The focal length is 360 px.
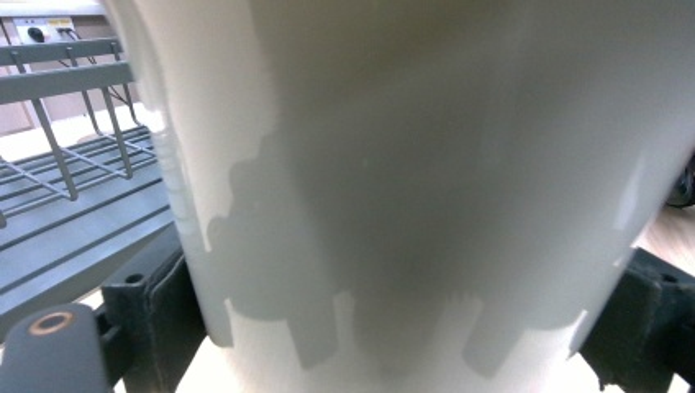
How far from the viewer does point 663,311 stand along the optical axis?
6.2 centimetres

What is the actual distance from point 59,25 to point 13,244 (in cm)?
156.7

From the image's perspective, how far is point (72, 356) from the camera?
0.052 meters

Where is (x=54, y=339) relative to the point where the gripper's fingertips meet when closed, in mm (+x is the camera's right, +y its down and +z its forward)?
(-55, 15, -59)

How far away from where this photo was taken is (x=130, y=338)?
0.209 ft

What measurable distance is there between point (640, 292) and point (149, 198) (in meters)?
0.235

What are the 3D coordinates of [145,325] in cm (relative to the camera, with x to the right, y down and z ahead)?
(-3.6, 2.3, 6.3)

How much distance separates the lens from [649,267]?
65 mm

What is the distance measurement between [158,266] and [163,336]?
1.3 cm

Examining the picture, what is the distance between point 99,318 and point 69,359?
0.43 inches

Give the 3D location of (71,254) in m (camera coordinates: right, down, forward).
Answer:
(-0.137, 0.029, 0.175)

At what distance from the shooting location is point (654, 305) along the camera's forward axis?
2.42 inches

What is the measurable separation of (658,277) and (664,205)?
286 millimetres

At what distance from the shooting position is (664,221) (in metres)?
0.255

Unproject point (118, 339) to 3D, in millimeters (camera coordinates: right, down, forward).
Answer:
(-39, 25, 61)

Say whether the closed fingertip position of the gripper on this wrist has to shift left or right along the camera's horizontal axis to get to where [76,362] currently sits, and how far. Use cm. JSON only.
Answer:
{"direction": "left", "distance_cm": 4.9}

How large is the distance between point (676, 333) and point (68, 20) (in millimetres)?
1790

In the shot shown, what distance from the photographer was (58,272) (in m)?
0.165

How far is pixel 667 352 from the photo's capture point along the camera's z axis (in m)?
0.065

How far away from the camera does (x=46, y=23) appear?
1.262m

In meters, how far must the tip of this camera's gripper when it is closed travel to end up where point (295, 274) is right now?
0.063
